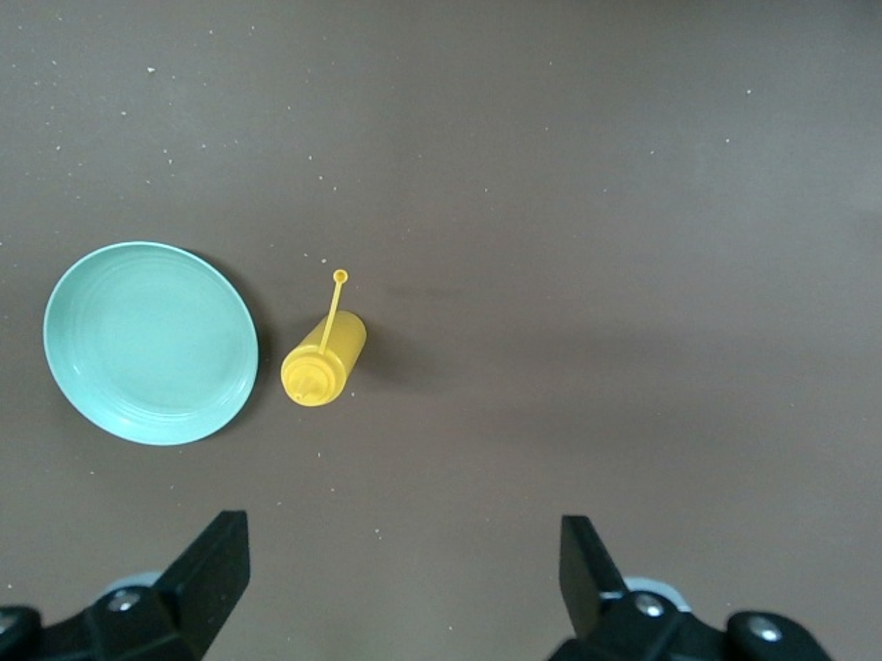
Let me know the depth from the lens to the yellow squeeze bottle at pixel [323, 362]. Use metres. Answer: ~0.386 m
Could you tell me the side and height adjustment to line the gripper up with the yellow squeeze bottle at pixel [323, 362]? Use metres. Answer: 0.075 m left and 0.012 m up
